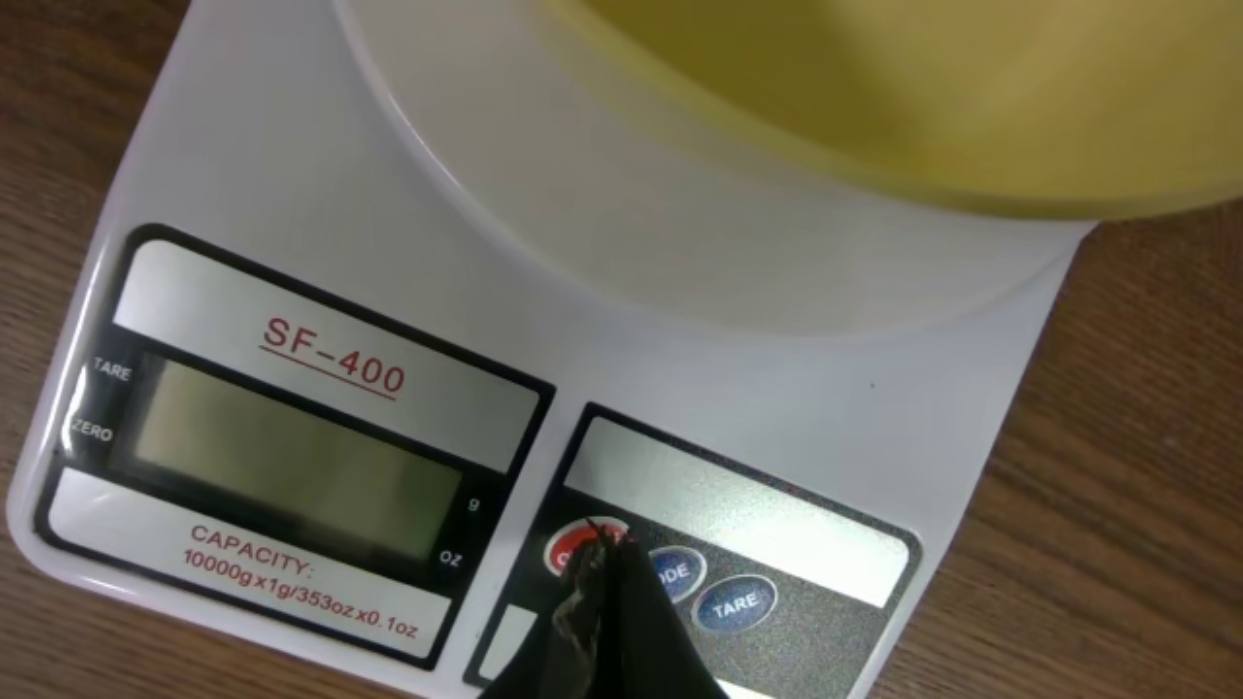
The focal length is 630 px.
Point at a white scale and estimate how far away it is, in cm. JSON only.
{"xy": [399, 346], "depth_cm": 10.0}
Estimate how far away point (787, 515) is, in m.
0.111
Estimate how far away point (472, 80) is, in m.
0.086
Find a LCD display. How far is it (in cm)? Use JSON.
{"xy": [218, 435], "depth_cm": 10.0}
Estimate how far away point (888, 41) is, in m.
0.088
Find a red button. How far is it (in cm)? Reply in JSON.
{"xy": [575, 532], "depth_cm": 10.9}
